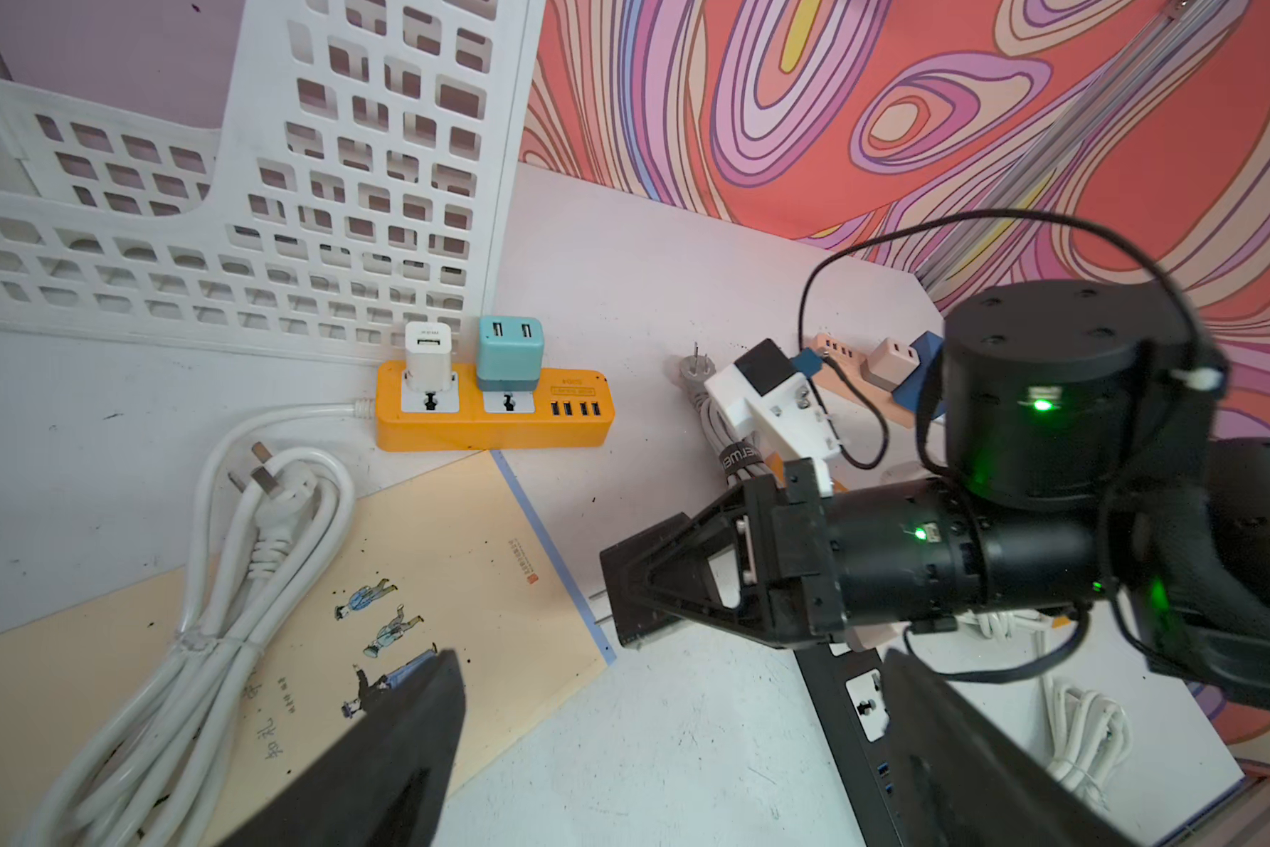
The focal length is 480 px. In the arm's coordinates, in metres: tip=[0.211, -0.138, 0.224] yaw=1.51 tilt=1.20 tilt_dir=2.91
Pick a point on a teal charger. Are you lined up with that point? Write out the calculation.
Teal charger: pixel (508, 351)
Spot straight below the gripper: (498, 778)
Offset right in the picture ≈ -0.050 m (as if seen from straight overhead; perspective puts the point's pixel right of the landing spot)
Offset up in the picture ≈ 0.205 m
Picture right, in the arm's axes = (cos(yaw), sin(yaw)) = (cos(1.51), sin(1.51)) = (0.061, 0.998)
Picture up, in the arm's axes = (-sin(yaw), cos(yaw)) = (-0.998, 0.061)
Move = offset right × picture right + offset up × picture up = -0.050 × (0.061, 0.998) + 0.205 × (-0.998, 0.061) = (-0.208, -0.037) m
Goal = tip + move = (0.211, -0.138) + (-0.208, -0.037) = (0.003, -0.175) m
Distance to move = √((-0.208)² + (-0.037)²) = 0.211 m
Lined up (within 0.02 m)? 0.211 ≥ 0.02, so no
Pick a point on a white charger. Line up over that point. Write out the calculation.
White charger: pixel (427, 354)
Spot straight below the gripper: (498, 778)
Offset right in the picture ≈ -0.095 m
Offset up in the picture ≈ 0.193 m
Picture right, in the arm's axes = (cos(yaw), sin(yaw)) = (cos(1.51), sin(1.51)) = (0.061, 0.998)
Picture up, in the arm's axes = (-sin(yaw), cos(yaw)) = (-0.998, 0.061)
Move = offset right × picture right + offset up × picture up = -0.095 × (0.061, 0.998) + 0.193 × (-0.998, 0.061) = (-0.198, -0.083) m
Goal = tip + move = (0.211, -0.138) + (-0.198, -0.083) = (0.013, -0.221) m
Distance to move = √((-0.198)² + (-0.083)²) = 0.215 m
Lined up already (within 0.02 m)? 0.215 ≥ 0.02, so no
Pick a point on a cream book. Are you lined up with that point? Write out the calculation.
Cream book: pixel (454, 539)
Spot straight below the gripper: (498, 778)
Offset right in the picture ≈ -0.052 m
Offset up in the picture ≈ 0.113 m
Picture right, in the arm's axes = (cos(yaw), sin(yaw)) = (cos(1.51), sin(1.51)) = (0.061, 0.998)
Picture up, in the arm's axes = (-sin(yaw), cos(yaw)) = (-0.998, 0.061)
Move = offset right × picture right + offset up × picture up = -0.052 × (0.061, 0.998) + 0.113 × (-0.998, 0.061) = (-0.116, -0.045) m
Goal = tip + move = (0.211, -0.138) + (-0.116, -0.045) = (0.095, -0.183) m
Distance to move = √((-0.116)² + (-0.045)²) = 0.124 m
Lined up (within 0.02 m)? 0.124 ≥ 0.02, so no
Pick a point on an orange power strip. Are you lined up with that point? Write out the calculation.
Orange power strip: pixel (490, 425)
Spot straight below the gripper: (498, 778)
Offset right in the picture ≈ -0.049 m
Offset up in the picture ≈ 0.179 m
Picture right, in the arm's axes = (cos(yaw), sin(yaw)) = (cos(1.51), sin(1.51)) = (0.061, 0.998)
Picture up, in the arm's axes = (-sin(yaw), cos(yaw)) = (-0.998, 0.061)
Move = offset right × picture right + offset up × picture up = -0.049 × (0.061, 0.998) + 0.179 × (-0.998, 0.061) = (-0.182, -0.038) m
Goal = tip + move = (0.211, -0.138) + (-0.182, -0.038) = (0.029, -0.176) m
Distance to move = √((-0.182)² + (-0.038)²) = 0.186 m
Lined up (within 0.02 m)? 0.186 ≥ 0.02, so no
